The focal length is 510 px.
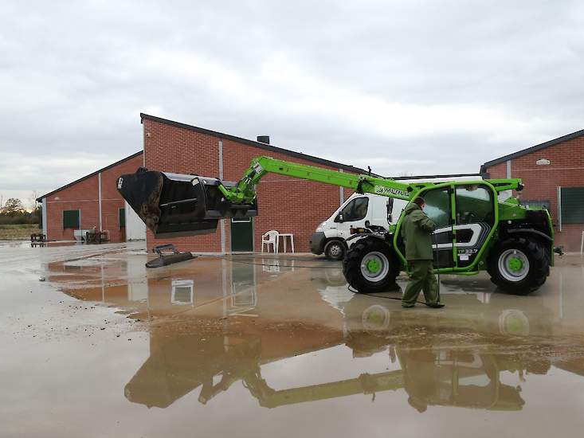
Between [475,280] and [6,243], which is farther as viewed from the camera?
[6,243]

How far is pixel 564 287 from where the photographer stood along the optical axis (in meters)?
9.13

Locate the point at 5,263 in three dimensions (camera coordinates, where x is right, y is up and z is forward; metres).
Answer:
(-8.83, -1.39, 15.78)

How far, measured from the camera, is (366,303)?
8.11m

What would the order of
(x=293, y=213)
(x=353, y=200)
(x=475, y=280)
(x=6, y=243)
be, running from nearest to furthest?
1. (x=475, y=280)
2. (x=353, y=200)
3. (x=293, y=213)
4. (x=6, y=243)

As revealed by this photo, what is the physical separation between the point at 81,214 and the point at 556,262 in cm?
2820

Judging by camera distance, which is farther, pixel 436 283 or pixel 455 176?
pixel 455 176

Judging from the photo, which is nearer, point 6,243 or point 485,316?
point 485,316

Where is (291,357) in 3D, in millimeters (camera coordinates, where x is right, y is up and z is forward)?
(-8, -1435, 5266)

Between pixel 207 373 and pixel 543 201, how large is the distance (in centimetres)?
1501

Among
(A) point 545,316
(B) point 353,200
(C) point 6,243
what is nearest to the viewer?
(A) point 545,316

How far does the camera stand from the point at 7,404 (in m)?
4.15

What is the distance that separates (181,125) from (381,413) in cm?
1714

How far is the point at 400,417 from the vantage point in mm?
3729

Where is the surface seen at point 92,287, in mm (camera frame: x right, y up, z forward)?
(-4097, -1402, 10508)

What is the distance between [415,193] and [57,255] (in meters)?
15.0

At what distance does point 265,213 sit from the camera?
1883 cm

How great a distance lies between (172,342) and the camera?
19.5ft

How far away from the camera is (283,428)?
3.60m

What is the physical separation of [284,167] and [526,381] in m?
7.02

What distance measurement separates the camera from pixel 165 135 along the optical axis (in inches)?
776

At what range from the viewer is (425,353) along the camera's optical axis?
5.27m

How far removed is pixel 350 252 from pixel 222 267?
5591 millimetres
